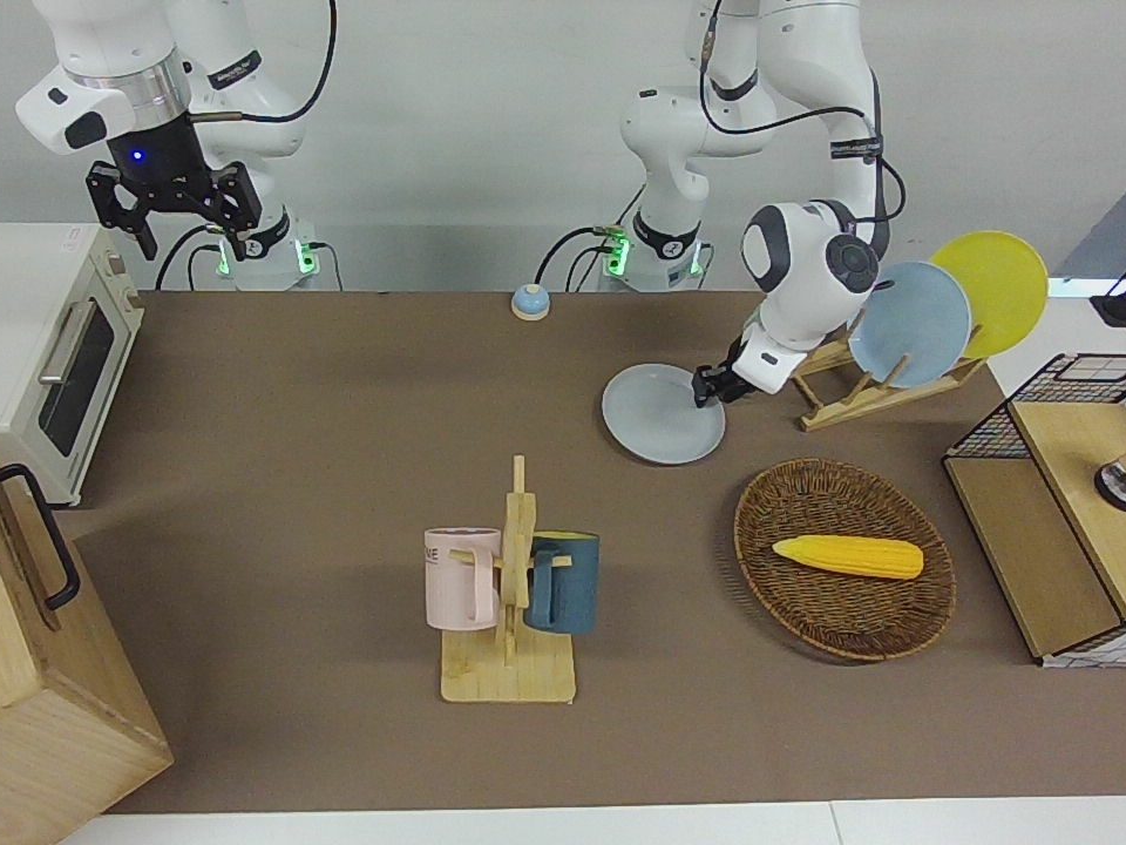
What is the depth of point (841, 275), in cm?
80.8
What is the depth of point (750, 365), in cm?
91.8
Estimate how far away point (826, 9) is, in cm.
79.7
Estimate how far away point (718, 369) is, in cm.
103.2
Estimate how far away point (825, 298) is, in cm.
82.6
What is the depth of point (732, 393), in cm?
110.4
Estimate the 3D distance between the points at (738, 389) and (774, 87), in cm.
41.7
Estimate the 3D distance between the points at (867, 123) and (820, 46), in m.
0.121
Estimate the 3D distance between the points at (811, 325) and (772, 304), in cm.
5.9
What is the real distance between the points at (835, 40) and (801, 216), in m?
0.191
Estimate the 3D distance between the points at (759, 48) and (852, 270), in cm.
29.4
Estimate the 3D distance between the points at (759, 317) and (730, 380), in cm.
13.6
